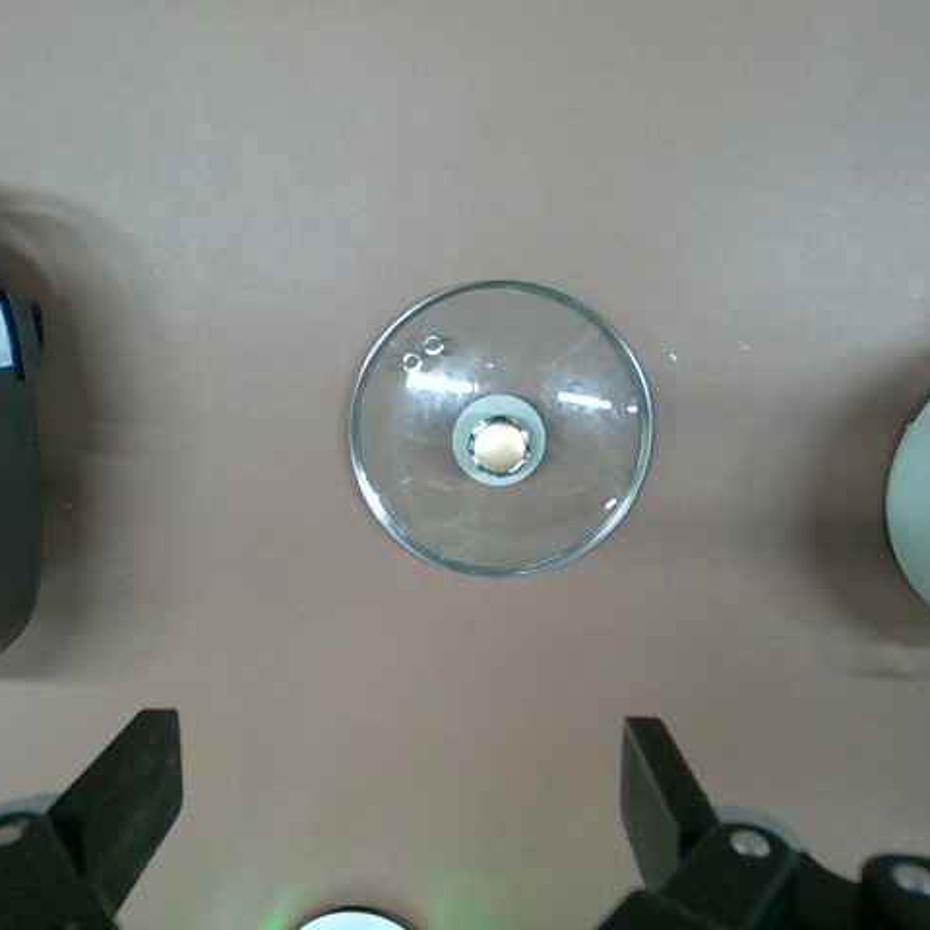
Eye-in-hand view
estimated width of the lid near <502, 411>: 239 mm
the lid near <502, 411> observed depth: 563 mm
